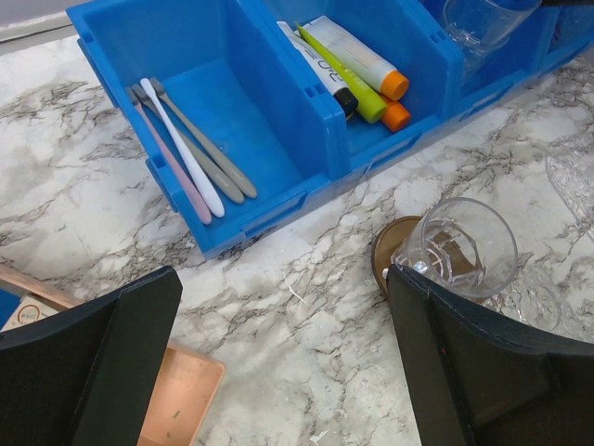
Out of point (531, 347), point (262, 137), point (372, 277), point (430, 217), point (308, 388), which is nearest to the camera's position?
point (531, 347)

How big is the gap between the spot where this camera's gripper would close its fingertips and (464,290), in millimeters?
209

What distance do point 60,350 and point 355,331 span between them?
32.5cm

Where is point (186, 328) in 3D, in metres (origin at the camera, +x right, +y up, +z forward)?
(-0.110, -0.097, 0.350)

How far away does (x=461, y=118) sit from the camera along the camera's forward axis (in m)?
0.44

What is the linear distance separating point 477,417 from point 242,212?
0.33 metres

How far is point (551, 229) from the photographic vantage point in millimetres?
444

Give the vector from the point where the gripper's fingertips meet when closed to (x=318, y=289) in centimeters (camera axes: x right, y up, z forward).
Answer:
(2.6, -4.5, 23.0)

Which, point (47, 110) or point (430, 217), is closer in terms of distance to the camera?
point (430, 217)

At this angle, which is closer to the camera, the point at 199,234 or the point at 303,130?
the point at 199,234

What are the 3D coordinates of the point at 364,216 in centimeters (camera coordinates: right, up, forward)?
(7.2, 1.4, 41.3)

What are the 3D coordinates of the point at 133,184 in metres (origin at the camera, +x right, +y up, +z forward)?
(-0.179, 0.047, 0.388)

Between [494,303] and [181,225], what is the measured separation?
352 millimetres

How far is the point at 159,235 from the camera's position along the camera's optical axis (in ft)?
1.23

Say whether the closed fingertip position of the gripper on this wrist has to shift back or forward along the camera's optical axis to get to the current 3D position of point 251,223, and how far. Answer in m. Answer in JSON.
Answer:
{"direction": "forward", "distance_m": 0.185}

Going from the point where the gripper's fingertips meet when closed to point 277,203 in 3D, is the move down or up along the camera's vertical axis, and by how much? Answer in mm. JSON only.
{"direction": "up", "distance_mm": 42}

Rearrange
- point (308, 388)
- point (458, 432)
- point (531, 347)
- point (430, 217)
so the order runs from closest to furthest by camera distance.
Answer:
point (531, 347), point (458, 432), point (430, 217), point (308, 388)

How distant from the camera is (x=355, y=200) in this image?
0.42 metres

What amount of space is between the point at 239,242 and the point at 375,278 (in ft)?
0.46

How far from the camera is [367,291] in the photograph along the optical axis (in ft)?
1.27

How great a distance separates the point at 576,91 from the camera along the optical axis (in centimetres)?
52.5

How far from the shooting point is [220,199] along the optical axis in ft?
1.28

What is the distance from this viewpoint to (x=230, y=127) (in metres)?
0.42

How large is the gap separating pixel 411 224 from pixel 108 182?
1.071ft

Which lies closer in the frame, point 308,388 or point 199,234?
point 199,234

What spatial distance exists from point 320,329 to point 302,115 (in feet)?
0.69

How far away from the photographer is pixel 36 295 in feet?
0.98
